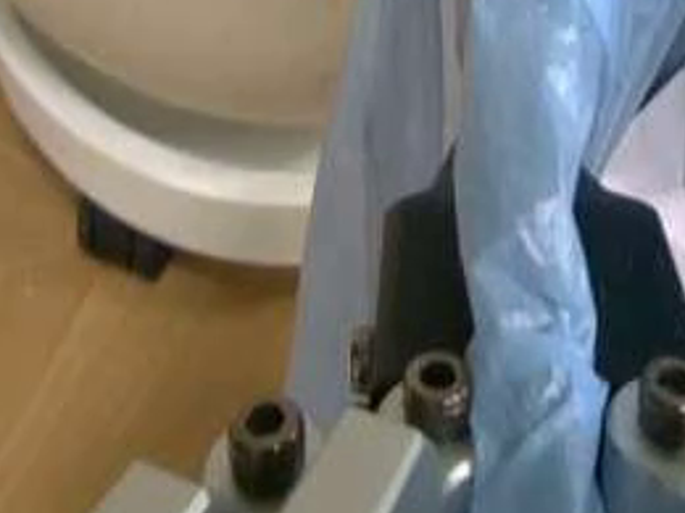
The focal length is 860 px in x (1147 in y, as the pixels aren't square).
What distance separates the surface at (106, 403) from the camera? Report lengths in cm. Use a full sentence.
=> Relative to the camera, the surface at (106, 403) sits at a depth of 50.2 centimetres.
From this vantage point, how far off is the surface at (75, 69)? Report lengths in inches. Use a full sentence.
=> The distance between the lens and the surface at (75, 69) is 17.6 inches.
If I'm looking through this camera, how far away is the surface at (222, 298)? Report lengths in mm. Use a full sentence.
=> From where the picture was taken, the surface at (222, 298) is about 526 millimetres away.
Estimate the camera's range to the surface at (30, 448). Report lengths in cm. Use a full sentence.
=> The surface at (30, 448) lies at roughly 49.2 centimetres from the camera.
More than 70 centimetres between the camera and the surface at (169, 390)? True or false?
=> false
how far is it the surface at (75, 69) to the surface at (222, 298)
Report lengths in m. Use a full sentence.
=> distance from the surface at (75, 69) to the surface at (222, 298) is roughly 0.136 metres
